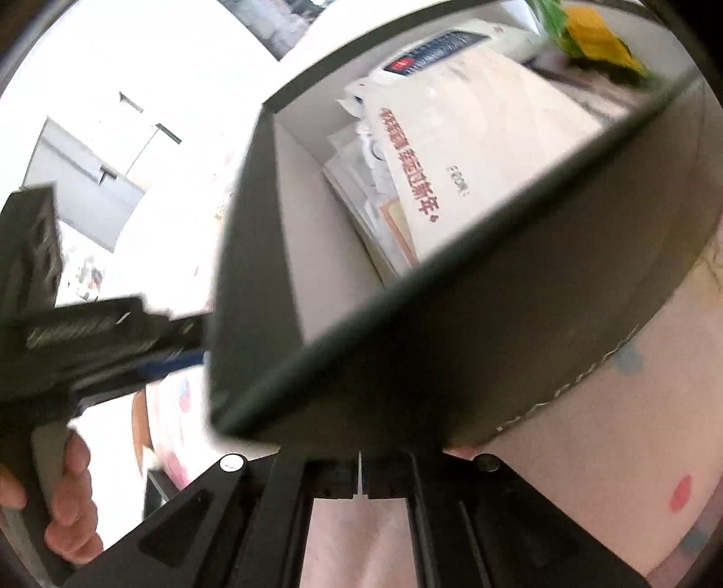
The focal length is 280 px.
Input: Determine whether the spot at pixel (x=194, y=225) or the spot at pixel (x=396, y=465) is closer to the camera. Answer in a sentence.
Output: Of the two, the spot at pixel (x=194, y=225) and the spot at pixel (x=396, y=465), the one nearest the camera is the spot at pixel (x=396, y=465).
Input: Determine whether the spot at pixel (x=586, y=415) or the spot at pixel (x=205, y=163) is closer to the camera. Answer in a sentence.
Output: Of the two, the spot at pixel (x=586, y=415) and the spot at pixel (x=205, y=163), the one nearest the camera is the spot at pixel (x=586, y=415).
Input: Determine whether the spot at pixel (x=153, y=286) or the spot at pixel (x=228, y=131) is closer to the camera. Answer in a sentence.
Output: Of the two, the spot at pixel (x=153, y=286) and the spot at pixel (x=228, y=131), the one nearest the camera is the spot at pixel (x=153, y=286).
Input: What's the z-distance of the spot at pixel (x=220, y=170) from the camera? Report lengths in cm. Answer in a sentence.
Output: By my estimate, the spot at pixel (x=220, y=170) is 42.4 cm from the camera.
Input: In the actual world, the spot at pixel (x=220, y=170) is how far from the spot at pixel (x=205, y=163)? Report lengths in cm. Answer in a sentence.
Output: The spot at pixel (x=220, y=170) and the spot at pixel (x=205, y=163) are 15.9 cm apart.
